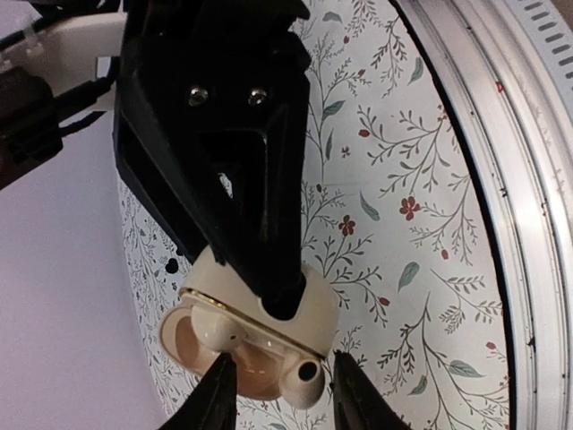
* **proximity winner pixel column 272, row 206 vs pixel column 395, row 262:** pixel column 272, row 206
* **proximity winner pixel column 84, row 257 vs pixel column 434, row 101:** pixel column 434, row 101
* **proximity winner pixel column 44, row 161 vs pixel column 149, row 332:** pixel column 44, row 161
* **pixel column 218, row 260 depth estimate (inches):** 3.3
